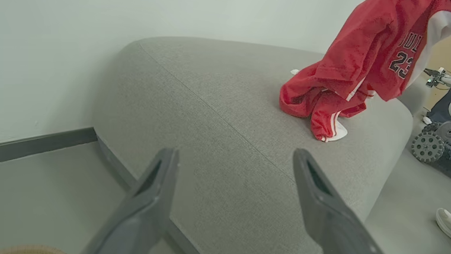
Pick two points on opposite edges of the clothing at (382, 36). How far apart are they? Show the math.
Actual size ≈ 13.0 cm
Endpoints: (354, 10), (421, 72)
Apparent size = sqrt((421 - 354)^2 + (72 - 10)^2) = 91 px
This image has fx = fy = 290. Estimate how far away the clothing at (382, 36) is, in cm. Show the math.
Depth = focal length * actual size / apparent size = 290 * 13.0 / 91 = 41.4 cm
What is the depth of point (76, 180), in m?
0.637
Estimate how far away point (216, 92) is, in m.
0.491
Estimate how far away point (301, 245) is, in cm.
41.5
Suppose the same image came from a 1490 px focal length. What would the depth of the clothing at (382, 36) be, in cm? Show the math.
Depth = focal length * actual size / apparent size = 1490 * 13.0 / 91 = 212.9 cm
